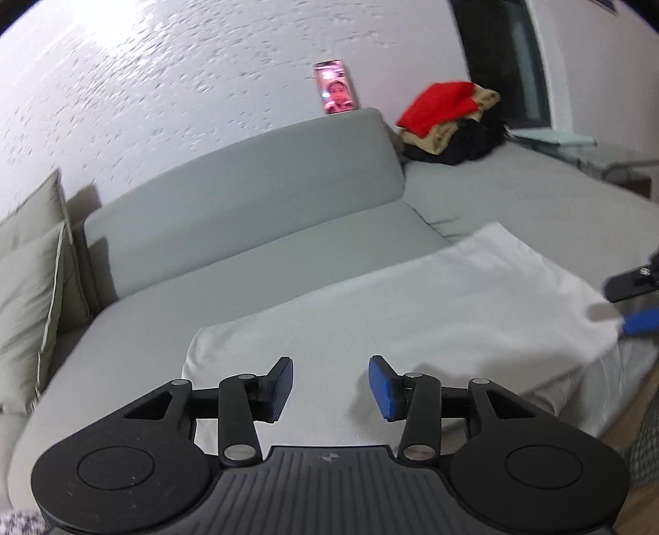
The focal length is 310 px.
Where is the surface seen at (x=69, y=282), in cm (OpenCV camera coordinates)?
(-65.6, -1.3, 55.9)

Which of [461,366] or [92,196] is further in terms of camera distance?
[92,196]

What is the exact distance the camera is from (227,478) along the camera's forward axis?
0.164 ft

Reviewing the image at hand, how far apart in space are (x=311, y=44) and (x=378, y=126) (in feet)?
0.960

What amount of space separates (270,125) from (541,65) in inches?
41.29

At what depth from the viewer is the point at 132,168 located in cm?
67.1

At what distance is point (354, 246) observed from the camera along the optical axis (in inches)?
19.54

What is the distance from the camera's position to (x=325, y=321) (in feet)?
1.087

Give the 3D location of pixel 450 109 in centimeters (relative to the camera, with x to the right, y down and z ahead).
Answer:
(24.4, -36.8, 52.3)

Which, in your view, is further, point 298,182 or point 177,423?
point 298,182

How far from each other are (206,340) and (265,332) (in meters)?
0.080

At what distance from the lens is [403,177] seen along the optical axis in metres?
0.639

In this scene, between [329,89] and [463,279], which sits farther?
[329,89]

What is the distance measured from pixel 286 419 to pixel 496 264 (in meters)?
0.283

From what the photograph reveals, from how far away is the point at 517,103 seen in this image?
0.787m

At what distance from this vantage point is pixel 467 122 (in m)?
0.506

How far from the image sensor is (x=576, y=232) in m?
0.268
